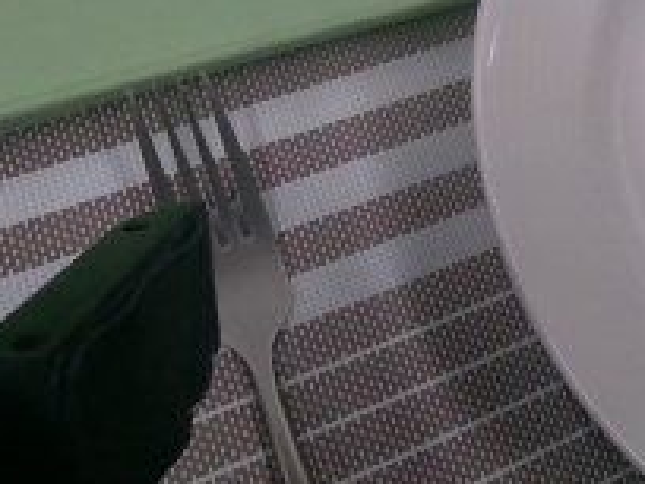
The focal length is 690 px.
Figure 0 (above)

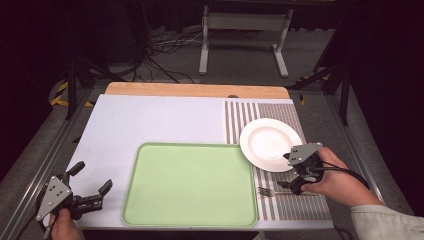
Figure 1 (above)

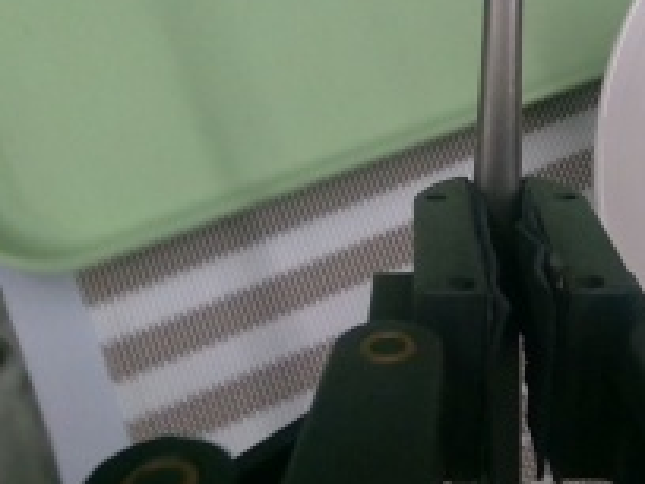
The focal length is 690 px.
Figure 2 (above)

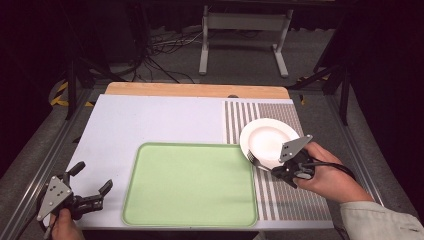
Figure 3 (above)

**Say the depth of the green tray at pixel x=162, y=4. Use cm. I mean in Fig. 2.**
About 21.6 centimetres

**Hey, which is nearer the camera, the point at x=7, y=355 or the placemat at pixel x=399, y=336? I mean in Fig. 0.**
The point at x=7, y=355

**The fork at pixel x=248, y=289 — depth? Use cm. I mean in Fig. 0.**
About 16.8 centimetres

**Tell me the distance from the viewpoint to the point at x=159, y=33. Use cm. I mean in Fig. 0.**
About 18.1 centimetres

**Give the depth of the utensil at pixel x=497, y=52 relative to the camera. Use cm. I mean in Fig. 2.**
About 9.0 centimetres

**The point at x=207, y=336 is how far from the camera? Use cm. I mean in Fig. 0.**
About 9.7 centimetres

